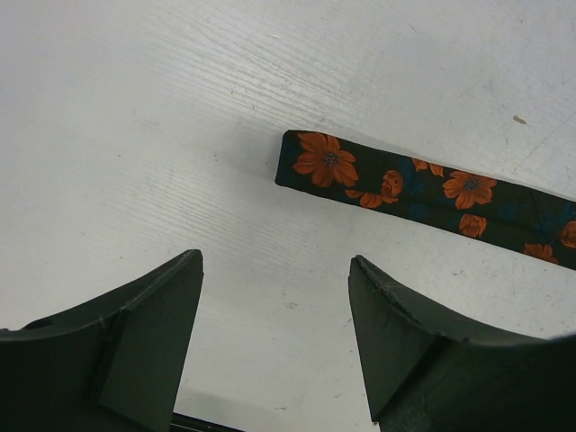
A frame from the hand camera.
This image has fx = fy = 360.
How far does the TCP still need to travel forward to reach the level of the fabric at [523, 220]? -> ~10.5 centimeters
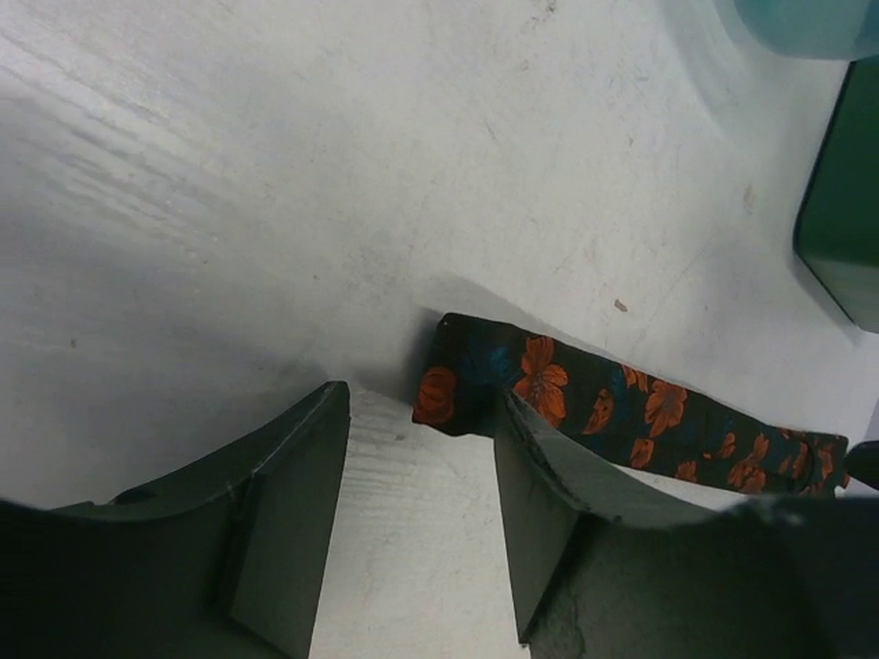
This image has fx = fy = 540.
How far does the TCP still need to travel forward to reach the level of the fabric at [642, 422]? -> ~4.6 centimeters
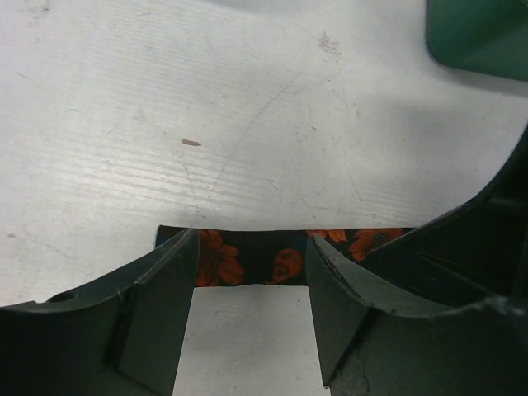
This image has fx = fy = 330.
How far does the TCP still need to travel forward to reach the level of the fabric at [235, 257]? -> ~1.9 centimeters
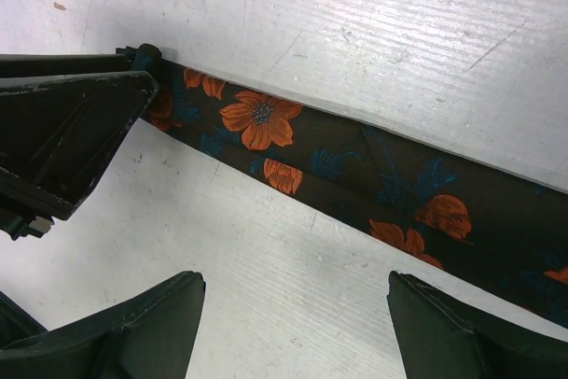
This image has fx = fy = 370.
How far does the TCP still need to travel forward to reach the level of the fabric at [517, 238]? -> ~0.6 centimeters
